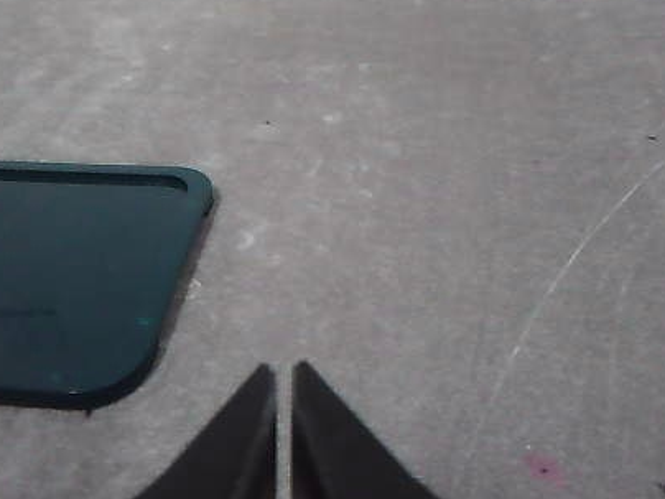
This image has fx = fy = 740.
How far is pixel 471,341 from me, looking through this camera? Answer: 12.0 in
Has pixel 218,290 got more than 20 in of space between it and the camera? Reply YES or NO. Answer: NO
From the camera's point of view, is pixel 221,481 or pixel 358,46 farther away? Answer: pixel 358,46
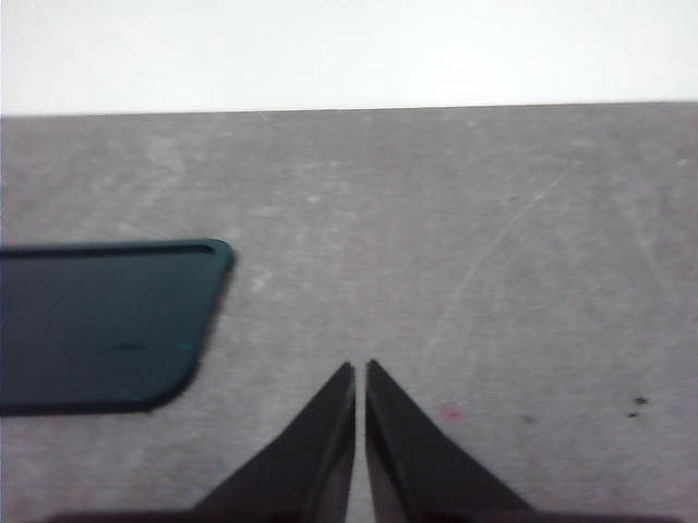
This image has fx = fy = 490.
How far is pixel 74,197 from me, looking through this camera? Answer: 18.8 in
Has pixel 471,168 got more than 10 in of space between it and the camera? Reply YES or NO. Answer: YES
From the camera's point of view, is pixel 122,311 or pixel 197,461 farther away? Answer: pixel 122,311
